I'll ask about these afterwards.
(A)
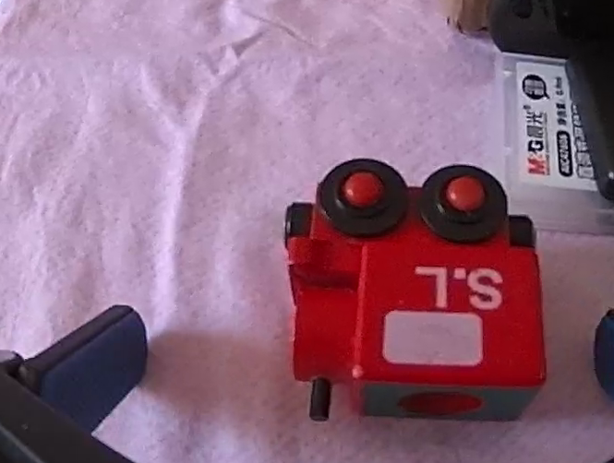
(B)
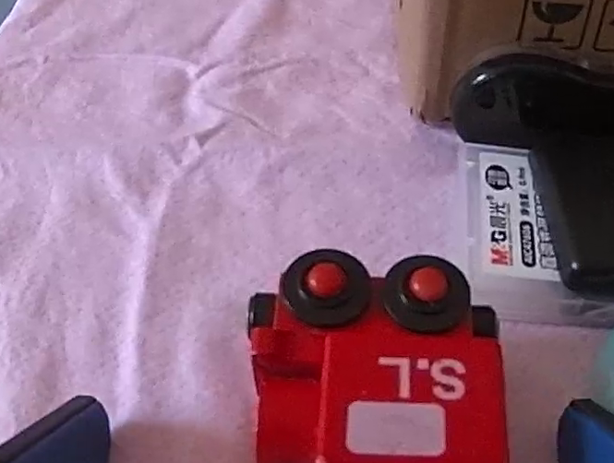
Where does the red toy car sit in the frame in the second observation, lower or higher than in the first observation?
lower

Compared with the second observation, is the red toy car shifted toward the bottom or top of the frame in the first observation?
top

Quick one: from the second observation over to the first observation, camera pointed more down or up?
down

